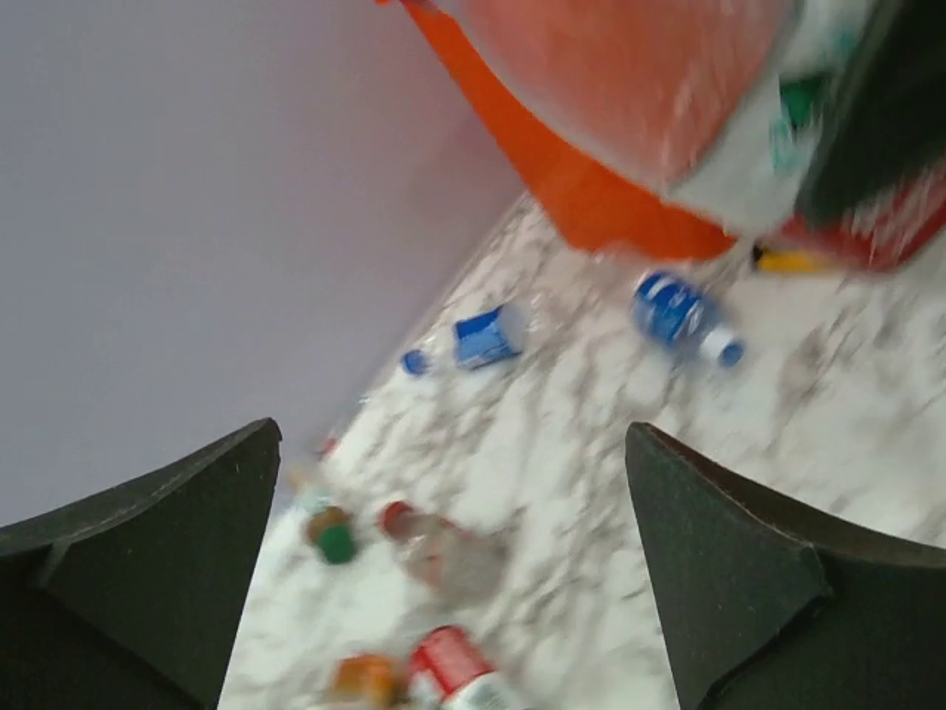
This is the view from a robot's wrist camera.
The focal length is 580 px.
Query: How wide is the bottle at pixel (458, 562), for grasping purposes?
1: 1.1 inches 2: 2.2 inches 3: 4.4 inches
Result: 2: 2.2 inches
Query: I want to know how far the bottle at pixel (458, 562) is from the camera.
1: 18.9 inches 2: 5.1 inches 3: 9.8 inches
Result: 1: 18.9 inches
